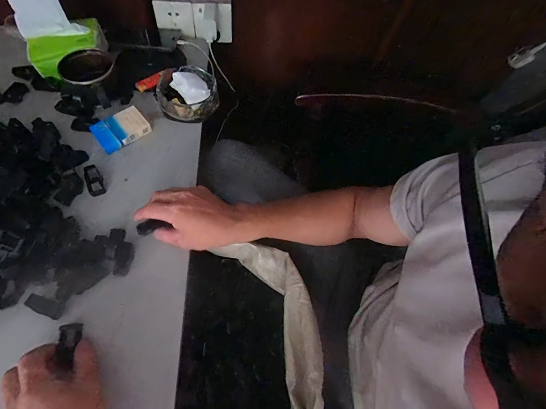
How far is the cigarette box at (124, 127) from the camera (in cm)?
51.8
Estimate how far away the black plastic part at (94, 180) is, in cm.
46.7
